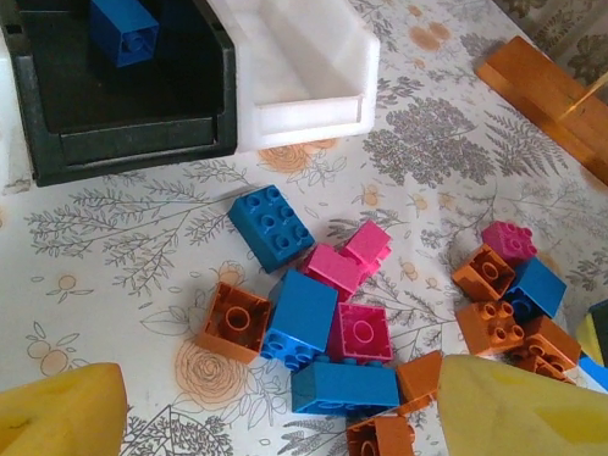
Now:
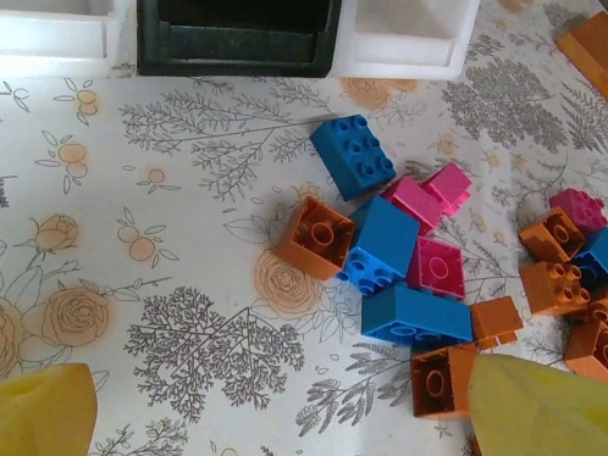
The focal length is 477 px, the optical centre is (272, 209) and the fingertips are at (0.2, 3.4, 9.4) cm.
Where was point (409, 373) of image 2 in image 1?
[346, 445]
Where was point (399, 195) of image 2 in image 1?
[315, 265]
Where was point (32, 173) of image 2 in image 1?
out of view
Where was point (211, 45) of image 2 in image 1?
[108, 146]
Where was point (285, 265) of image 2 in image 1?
[207, 352]
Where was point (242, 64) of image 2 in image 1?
[143, 157]
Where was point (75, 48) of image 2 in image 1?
out of view
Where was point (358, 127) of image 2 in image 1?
[271, 199]
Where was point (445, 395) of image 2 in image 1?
out of view
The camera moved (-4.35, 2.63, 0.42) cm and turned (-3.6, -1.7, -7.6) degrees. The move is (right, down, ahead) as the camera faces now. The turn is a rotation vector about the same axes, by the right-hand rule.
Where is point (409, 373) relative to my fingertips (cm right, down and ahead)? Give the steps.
In image 1: (346, 445)
Lens distortion: small
Corrected for the turn = (346, 445) rotated by (3.6, 1.7, 7.6) degrees = (329, 418)
Shift in x = 329 − 409 = -80 px
Pixels from centre = 329 − 272 = 57 px
Depth = (focal length × move right − pixels from centre × move ahead) / shift = (477 × (-4.35) − 57 × 0.42) / (-80) = (-2074.95 − 23.94) / (-80) = -2098.89 / (-80) = 26.2 cm
Right of the camera ≈ 7.6 cm
Down from the camera ≈ 9.1 cm
From the fingertips = (right, down, depth) − fingertips = (7.6, 9.1, 26.2) − (0.2, 3.4, 9.4) = (7.4, 5.7, 16.8) cm
Between the fingers? no
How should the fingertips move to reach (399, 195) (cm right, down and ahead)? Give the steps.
In image 1: (315, 265)
Lens distortion: small
Corrected for the turn = (315, 265) rotated by (3.6, 1.7, 7.6) degrees = (323, 241)
Shift in x = 323 − 399 = -76 px
Pixels from centre = 323 − 272 = 51 px
Depth = (focal length × move right − pixels from centre × move ahead) / shift = (477 × (-4.35) − 51 × 0.42) / (-76) = (-2074.95 − 21.42) / (-76) = -2096.37 / (-76) = 27.6 cm
Right of the camera = (x − centre x) × depth / focal length = (399 − 272) × 27.6 / 477 = 7.3 cm
Down from the camera = (y − centre y) × depth / focal length = (195 − 209) × 27.6 / 477 = -0.8 cm
From the fingertips = (right, down, depth) − fingertips = (7.3, -0.8, 27.6) − (0.2, 3.4, 9.4) = (7.1, -4.2, 18.2) cm
Between the fingers? no
